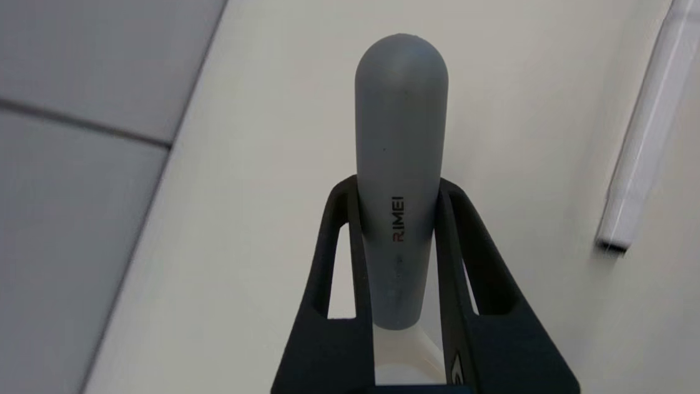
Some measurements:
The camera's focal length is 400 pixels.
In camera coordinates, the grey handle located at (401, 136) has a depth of 10 cm.
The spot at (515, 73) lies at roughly 22 cm from the camera.
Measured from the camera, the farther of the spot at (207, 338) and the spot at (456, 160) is the spot at (207, 338).
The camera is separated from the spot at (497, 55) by 22 cm.
